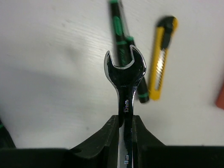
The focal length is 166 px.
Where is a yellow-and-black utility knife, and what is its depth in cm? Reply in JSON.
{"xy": [163, 55], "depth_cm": 25.4}
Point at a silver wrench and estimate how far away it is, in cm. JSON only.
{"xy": [125, 81], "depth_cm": 12.9}
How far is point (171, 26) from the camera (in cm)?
23.4
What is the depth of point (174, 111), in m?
0.311
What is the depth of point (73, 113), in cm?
22.0
